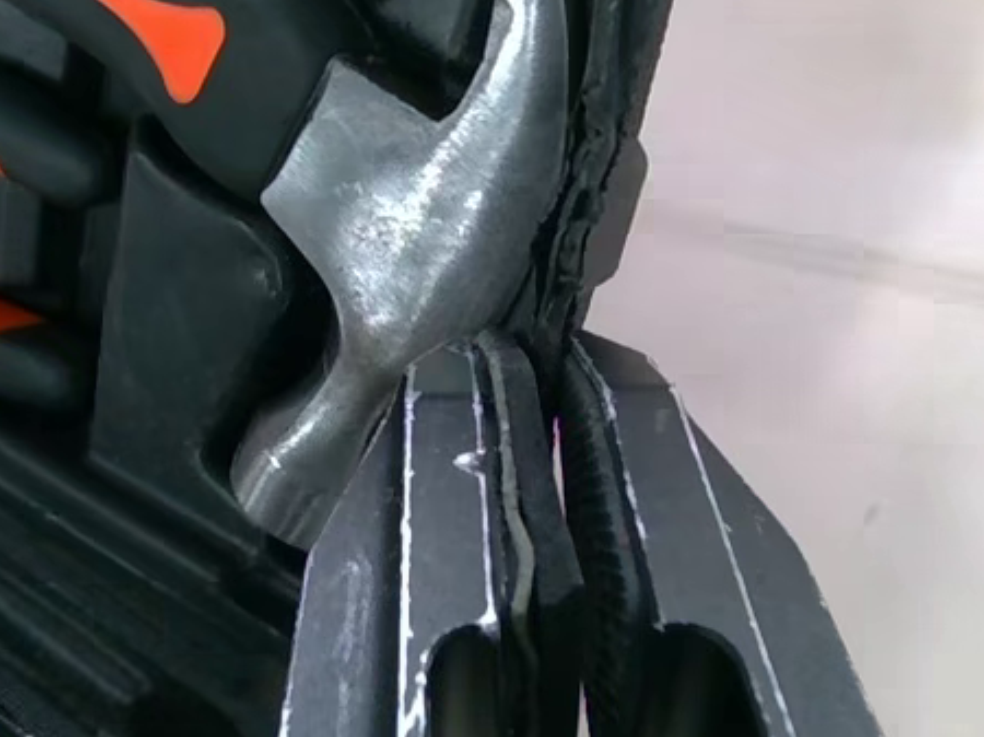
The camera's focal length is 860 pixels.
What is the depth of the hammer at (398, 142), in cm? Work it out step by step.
Physical size ≈ 2.9 cm
Endpoints: (318, 104), (547, 214)
Size in pixels = √((547 − 318)² + (214 − 104)²) = 254 px
Distance from the camera = focal length × physical size ÷ size in pixels = 860 × 2.9 ÷ 254 = 9.8 cm
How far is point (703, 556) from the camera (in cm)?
6.4
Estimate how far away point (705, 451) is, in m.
0.073
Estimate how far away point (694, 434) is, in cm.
7.6
